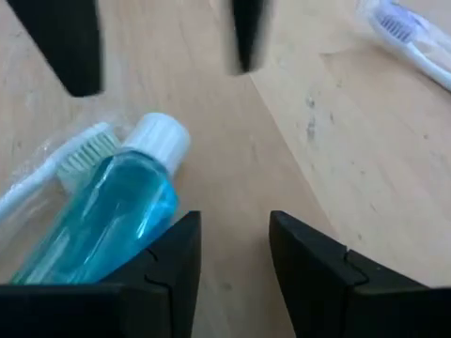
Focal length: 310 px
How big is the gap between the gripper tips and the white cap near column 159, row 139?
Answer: About 4.0 centimetres straight-line.
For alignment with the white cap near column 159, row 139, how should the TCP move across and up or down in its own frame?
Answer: The gripper should go 2.7 centimetres to the left and 2.8 centimetres up.
